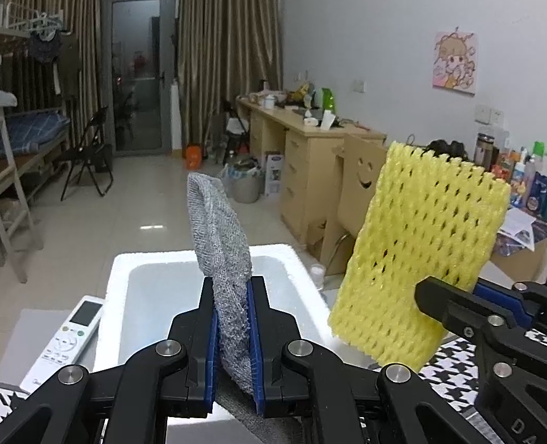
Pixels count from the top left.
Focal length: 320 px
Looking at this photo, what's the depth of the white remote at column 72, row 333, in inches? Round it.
13 inches.

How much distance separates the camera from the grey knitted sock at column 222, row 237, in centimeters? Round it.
About 12 centimeters.

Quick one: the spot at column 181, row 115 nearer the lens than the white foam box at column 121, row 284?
No

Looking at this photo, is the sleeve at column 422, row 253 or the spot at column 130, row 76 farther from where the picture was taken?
The spot at column 130, row 76 sits farther back.

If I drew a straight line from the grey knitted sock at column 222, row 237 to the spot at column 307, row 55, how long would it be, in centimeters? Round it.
approx 316 centimeters

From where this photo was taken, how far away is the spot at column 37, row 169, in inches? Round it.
That's 92 inches.

